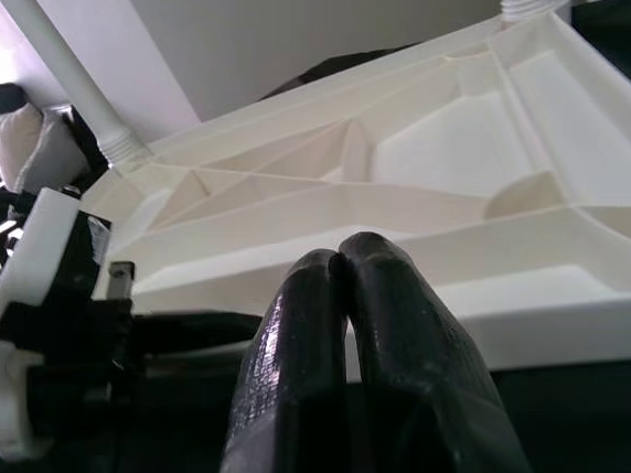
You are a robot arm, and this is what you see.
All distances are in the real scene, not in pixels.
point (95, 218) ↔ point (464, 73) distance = 298 millimeters.
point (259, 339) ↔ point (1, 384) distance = 123 millimeters.
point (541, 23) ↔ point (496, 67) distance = 58 millimeters.
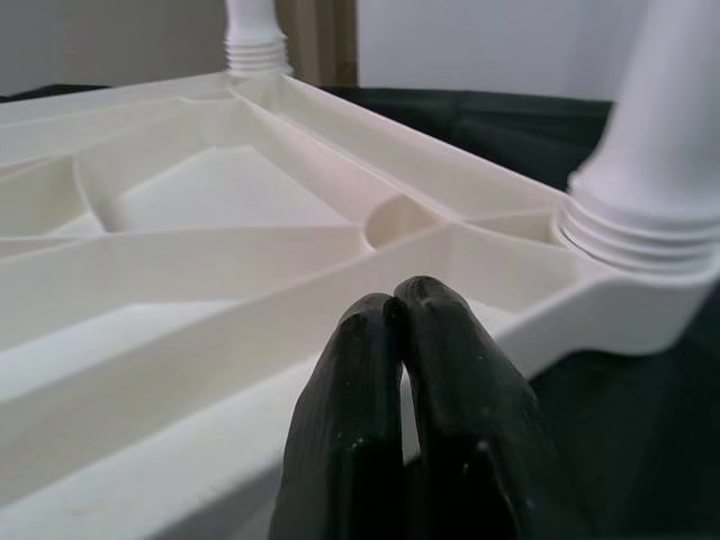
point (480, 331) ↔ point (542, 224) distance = 115 millimeters.
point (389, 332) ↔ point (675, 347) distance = 153 millimeters.
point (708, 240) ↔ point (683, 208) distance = 17 millimeters.
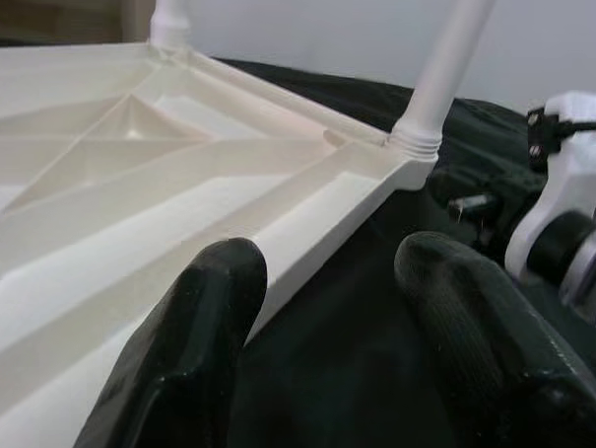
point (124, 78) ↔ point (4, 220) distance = 252 millimeters.
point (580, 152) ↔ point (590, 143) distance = 7 millimeters.
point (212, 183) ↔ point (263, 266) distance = 206 millimeters.
